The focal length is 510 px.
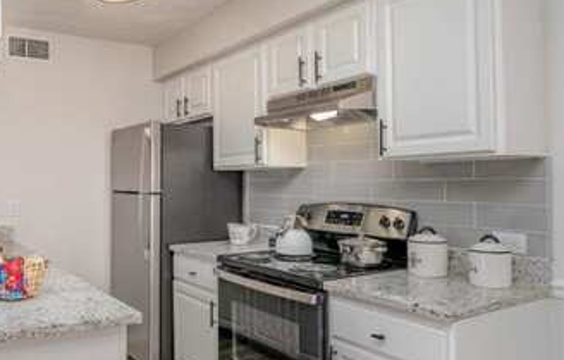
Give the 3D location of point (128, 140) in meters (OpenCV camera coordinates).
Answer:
(-1.07, -0.27, 3.39)

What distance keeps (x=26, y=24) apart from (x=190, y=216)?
1761 mm

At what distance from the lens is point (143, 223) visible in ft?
10.7

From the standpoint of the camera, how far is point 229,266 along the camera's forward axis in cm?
260

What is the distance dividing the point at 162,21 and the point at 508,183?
233cm

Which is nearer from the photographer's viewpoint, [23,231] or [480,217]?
[480,217]

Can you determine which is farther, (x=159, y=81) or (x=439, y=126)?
(x=159, y=81)

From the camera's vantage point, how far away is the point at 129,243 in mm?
3404

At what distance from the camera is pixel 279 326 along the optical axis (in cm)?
232

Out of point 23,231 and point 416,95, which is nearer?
point 416,95

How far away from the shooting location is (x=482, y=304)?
1852 millimetres

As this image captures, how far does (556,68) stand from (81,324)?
193 centimetres

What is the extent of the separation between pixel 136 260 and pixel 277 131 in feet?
4.21

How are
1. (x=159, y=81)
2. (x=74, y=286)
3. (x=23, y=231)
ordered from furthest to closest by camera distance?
(x=159, y=81) → (x=23, y=231) → (x=74, y=286)

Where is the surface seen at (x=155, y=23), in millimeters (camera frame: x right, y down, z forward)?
(-880, -1079, 3418)

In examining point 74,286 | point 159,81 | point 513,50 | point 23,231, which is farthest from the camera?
point 159,81

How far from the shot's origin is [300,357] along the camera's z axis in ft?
7.28

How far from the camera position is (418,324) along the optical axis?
6.07ft

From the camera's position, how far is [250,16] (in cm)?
295

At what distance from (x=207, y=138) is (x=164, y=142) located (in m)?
0.35

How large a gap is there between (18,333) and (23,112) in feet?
8.61

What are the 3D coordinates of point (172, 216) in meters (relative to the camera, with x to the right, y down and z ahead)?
(-0.72, 0.24, 3.27)

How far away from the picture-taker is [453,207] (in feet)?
8.01
